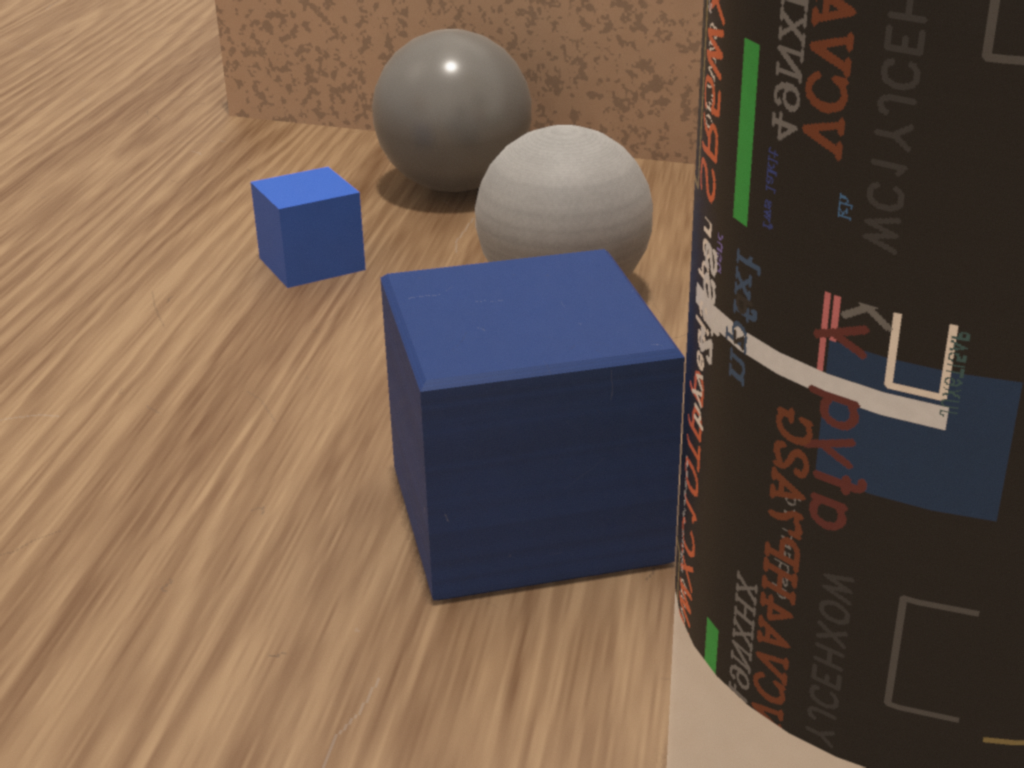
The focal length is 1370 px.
Operator: What is the depth value of the block at <532, 421> (cm)?
Robot: 20.6
Operator: Between the ball at <449, 108> and the spot at pixel <475, 425>, which is further from where the shot was taken?
Robot: ball at <449, 108>
Operator: What's the range from the camera to the cube at <308, 226> (cm)?
Robot: 31.8
Operator: Give me the depth of the spot at pixel <1022, 392>. [cm]
Robot: 10.8
Operator: Compute the depth of the spot at pixel <819, 159> in camera coordinates. [cm]
Robot: 10.9
Operator: The block at <532, 421> is how far from the ball at <449, 108> (cm)?
Robot: 16.0
